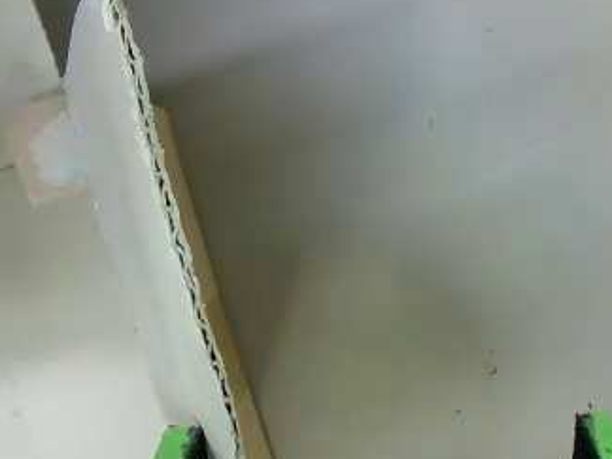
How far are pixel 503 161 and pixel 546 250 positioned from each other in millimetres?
46

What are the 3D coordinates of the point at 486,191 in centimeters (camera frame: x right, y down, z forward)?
(8.2, -1.8, 30.4)

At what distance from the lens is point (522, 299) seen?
0.306m

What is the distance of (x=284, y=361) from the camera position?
32.1 centimetres

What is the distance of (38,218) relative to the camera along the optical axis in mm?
324

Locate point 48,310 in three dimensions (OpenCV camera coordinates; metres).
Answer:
(-0.131, 0.040, 0.327)

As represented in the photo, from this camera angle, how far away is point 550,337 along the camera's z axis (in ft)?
1.004

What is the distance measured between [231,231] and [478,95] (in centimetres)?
13.1

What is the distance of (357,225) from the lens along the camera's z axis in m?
0.312

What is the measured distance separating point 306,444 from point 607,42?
9.55 inches

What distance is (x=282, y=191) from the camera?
315 millimetres

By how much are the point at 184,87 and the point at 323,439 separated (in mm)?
182

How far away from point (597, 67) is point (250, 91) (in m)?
0.164

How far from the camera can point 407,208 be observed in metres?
0.309

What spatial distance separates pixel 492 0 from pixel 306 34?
0.088m

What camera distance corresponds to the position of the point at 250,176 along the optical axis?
316 millimetres

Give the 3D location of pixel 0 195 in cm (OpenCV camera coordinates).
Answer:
(-15.6, -1.8, 32.6)

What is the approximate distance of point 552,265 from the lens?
303 mm
